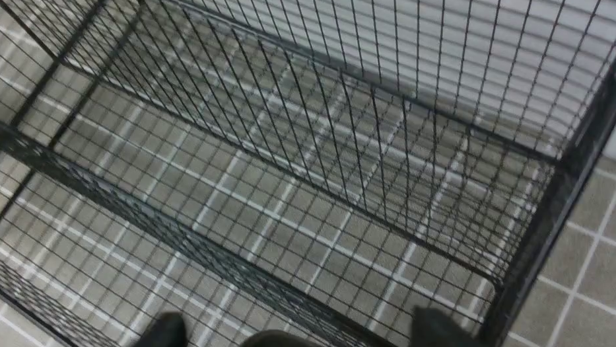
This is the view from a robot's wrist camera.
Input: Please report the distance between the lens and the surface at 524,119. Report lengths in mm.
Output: The depth is 411 millimeters.
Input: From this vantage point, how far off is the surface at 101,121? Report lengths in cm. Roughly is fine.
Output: 49 centimeters from the camera.
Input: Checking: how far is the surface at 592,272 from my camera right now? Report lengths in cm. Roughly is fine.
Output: Roughly 38 centimeters from the viewpoint.
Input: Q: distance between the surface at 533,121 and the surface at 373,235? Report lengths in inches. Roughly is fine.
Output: I'd say 5 inches.
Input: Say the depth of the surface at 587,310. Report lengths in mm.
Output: Around 375 millimeters.
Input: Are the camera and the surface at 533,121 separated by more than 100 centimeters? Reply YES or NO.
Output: NO
